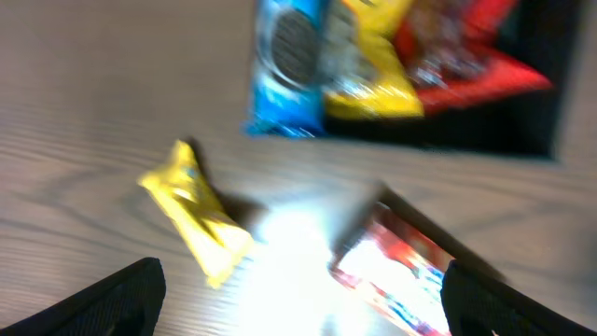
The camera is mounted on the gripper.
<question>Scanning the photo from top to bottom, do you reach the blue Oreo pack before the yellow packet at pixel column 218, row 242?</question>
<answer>Yes.</answer>
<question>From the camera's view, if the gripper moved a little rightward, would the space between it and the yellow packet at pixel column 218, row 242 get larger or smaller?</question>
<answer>Larger.</answer>
